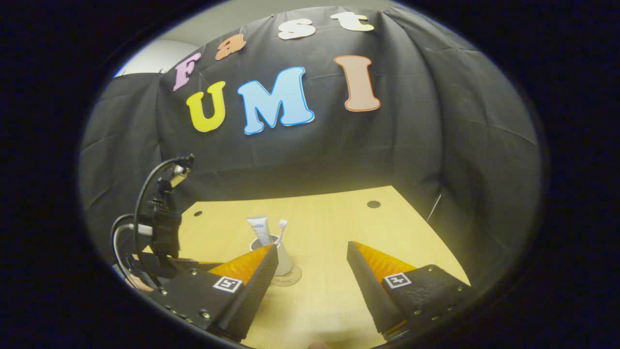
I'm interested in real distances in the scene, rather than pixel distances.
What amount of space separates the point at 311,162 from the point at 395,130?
41.6 centimetres

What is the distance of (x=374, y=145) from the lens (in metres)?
0.625

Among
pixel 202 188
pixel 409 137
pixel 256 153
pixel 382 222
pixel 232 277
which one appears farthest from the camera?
pixel 202 188

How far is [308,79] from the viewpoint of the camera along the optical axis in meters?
0.547

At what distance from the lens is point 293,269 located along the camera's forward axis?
328mm

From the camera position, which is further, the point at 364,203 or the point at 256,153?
the point at 256,153

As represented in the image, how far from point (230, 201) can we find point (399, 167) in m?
0.888

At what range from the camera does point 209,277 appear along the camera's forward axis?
0.208ft

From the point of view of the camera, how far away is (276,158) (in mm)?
719

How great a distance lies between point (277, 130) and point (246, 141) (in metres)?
0.181

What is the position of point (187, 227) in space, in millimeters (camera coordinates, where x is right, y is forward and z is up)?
(-578, 524, -260)

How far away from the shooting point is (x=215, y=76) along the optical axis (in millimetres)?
578

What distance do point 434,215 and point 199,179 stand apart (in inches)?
54.30

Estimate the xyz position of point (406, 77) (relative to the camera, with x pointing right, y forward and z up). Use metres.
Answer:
(0.435, 0.456, 0.517)

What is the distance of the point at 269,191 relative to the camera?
0.792 m

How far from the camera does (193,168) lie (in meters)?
0.766

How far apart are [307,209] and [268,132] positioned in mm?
428

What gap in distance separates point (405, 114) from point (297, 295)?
0.808 m

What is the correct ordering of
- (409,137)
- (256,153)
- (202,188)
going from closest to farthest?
(409,137) < (256,153) < (202,188)

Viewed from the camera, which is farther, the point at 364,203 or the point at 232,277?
the point at 364,203

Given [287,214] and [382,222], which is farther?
[287,214]

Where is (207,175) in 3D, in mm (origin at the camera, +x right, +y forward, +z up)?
(-614, 778, 23)

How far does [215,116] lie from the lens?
0.666m
